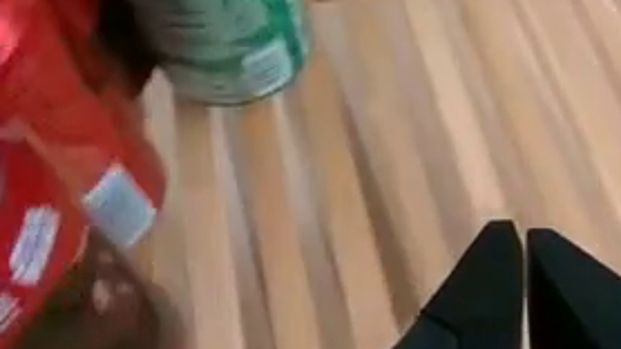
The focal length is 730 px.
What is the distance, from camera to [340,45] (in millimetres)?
338

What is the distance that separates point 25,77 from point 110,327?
0.07 m

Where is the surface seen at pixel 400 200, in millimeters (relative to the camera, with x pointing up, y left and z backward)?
(-10, -37, -293)

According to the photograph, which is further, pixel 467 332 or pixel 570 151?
pixel 570 151

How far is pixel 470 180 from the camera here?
29.3 cm

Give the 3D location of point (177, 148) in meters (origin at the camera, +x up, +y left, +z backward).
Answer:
(0.011, 0.053, -0.320)

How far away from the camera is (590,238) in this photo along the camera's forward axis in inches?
10.67

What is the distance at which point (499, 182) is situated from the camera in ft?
0.96

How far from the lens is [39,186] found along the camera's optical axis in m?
0.18

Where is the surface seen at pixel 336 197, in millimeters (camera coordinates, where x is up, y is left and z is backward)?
(-9, -12, -297)

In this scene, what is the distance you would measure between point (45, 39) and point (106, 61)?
82 mm

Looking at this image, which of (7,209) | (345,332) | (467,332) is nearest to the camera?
(467,332)

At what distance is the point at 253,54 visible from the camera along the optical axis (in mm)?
290

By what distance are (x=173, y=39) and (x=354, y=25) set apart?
0.315 ft

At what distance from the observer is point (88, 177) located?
0.24 metres

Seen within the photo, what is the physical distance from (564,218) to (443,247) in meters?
0.05

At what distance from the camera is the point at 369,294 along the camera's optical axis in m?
0.28

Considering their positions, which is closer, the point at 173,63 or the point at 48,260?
the point at 48,260

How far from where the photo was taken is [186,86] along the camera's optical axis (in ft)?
1.01

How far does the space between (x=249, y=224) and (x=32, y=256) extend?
135 millimetres

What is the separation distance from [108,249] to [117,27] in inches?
4.57

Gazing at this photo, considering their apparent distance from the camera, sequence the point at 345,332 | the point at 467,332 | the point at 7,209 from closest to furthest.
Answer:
the point at 467,332 → the point at 7,209 → the point at 345,332

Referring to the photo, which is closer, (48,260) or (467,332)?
(467,332)
